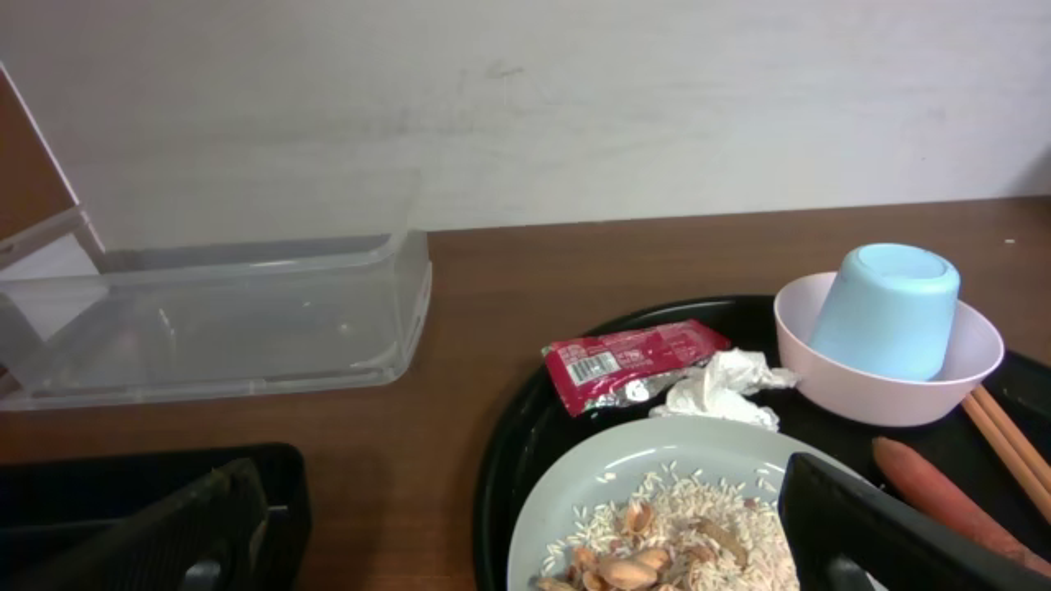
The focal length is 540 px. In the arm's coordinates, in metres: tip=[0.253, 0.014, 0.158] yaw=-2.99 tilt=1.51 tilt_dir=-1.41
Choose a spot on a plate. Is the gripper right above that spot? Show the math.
Plate: pixel (657, 462)
Where the gripper would land: below the picture
Error right in the picture: about 0.064 m
Error up in the picture: about 0.149 m
Picture right, in the arm's axes = (cos(yaw), sin(yaw)) = (cos(-2.99), sin(-2.99)) = (-0.989, -0.151)
Picture up, in the arm's axes = (-sin(yaw), cos(yaw)) = (0.151, -0.989)
Move = error right * picture right + error up * picture up = 0.064 * (-0.989, -0.151) + 0.149 * (0.151, -0.989) = (-0.041, -0.157) m
Goal = tip + move = (0.253, 0.014) + (-0.041, -0.157) = (0.212, -0.143) m
Distance to move = sqrt((-0.041)^2 + (-0.157)^2) = 0.162 m
Lined up (within 0.02 m)? 0.162 >= 0.02, so no
